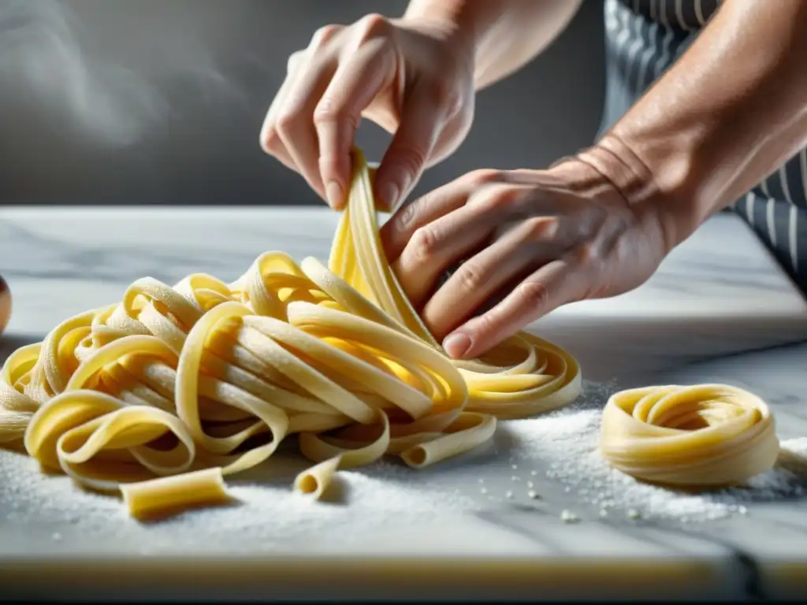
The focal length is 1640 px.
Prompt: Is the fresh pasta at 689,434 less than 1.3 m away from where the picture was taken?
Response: Yes

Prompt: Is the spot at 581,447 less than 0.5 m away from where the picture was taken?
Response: No

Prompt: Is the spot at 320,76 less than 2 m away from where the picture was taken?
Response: Yes

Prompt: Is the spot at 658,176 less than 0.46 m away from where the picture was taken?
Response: No

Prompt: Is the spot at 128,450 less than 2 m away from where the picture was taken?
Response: Yes

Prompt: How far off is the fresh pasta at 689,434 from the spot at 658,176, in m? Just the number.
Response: 0.19

